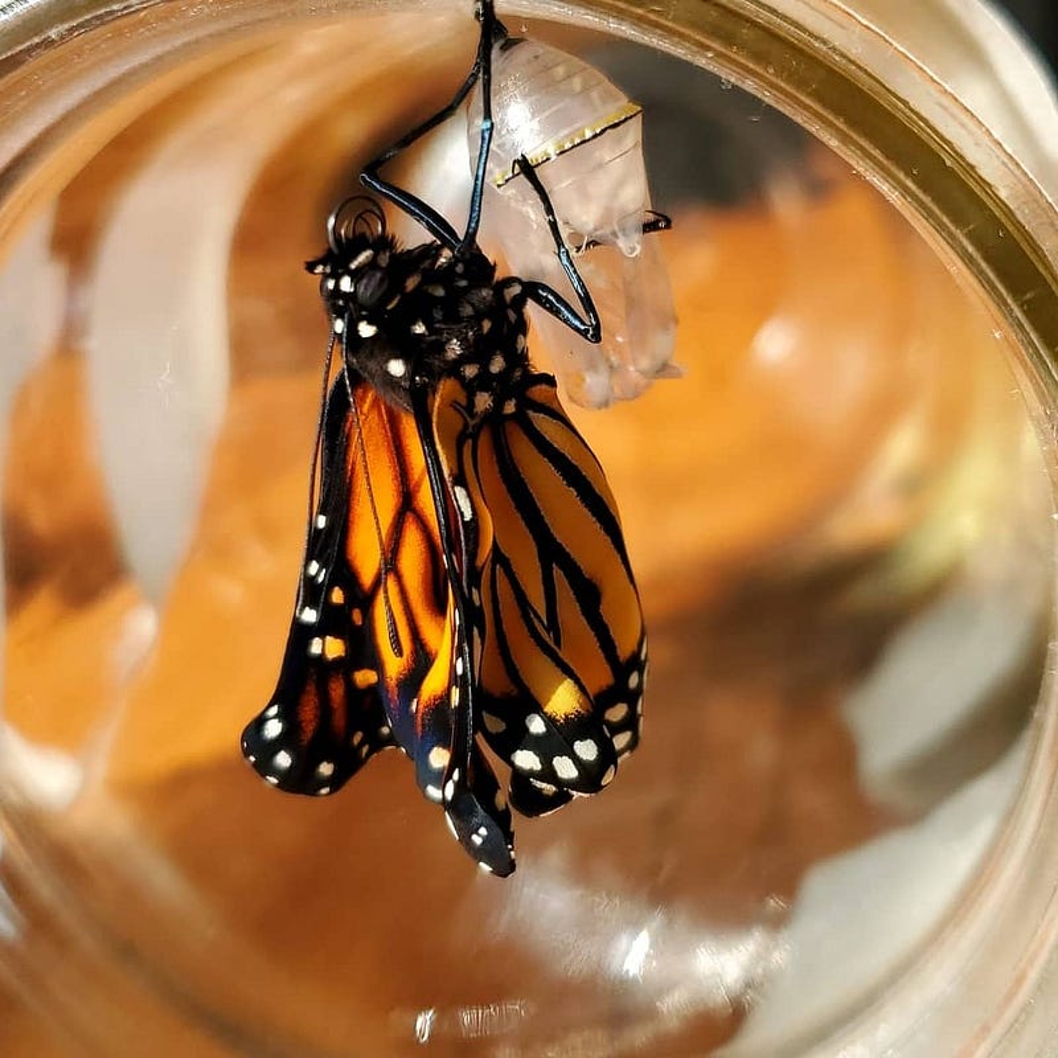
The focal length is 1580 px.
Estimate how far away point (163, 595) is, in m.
0.126
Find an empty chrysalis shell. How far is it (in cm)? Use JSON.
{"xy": [586, 212], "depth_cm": 10.2}
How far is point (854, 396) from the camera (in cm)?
12.8
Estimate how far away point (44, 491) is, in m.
0.121
